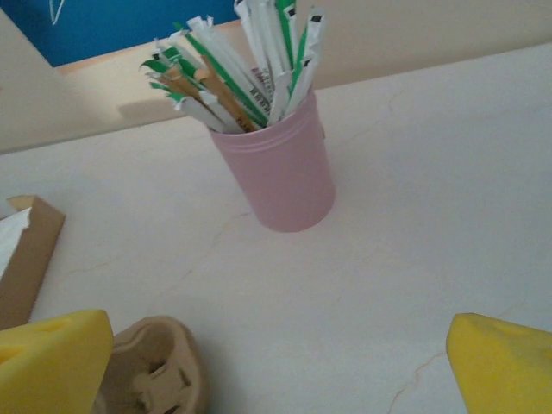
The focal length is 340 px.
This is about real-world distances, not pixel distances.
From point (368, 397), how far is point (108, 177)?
499mm

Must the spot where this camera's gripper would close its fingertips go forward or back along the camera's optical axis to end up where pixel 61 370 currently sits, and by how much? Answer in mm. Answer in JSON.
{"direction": "back", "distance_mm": 20}

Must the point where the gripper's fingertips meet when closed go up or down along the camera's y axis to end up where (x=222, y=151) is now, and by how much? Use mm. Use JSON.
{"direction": "up", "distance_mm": 86}

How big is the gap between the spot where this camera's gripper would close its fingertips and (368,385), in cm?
24.4

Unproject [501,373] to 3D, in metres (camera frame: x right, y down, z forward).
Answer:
(0.049, 0.036, 0.073)

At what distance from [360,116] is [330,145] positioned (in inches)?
2.61

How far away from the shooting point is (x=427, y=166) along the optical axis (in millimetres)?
405

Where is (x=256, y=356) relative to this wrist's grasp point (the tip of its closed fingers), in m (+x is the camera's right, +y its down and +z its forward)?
(-0.019, 0.112, 0.236)

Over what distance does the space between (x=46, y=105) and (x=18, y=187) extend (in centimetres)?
16.2

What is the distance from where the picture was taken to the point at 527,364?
0.066 m

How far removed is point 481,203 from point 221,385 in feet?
1.070

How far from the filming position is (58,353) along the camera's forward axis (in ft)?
0.239

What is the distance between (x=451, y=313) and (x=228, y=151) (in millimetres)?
250

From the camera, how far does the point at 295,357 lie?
32.0cm

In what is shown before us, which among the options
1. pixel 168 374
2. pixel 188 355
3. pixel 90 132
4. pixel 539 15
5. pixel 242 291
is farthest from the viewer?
pixel 90 132

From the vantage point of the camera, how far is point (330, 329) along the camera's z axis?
32.6cm

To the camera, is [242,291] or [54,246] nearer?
[242,291]

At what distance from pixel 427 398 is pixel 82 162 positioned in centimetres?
62.7

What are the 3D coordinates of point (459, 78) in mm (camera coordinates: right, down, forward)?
(263, -184, 478)

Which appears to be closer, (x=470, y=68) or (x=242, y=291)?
(x=242, y=291)

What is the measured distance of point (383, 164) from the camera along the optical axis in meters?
0.425

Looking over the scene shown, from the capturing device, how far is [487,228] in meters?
0.341

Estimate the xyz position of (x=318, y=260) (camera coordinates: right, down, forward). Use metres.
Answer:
(0.049, 0.058, 0.373)

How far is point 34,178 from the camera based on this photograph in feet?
2.041

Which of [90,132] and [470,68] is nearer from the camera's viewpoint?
[470,68]

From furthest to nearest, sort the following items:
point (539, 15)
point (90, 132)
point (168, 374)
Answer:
point (90, 132)
point (539, 15)
point (168, 374)

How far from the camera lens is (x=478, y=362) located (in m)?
0.081
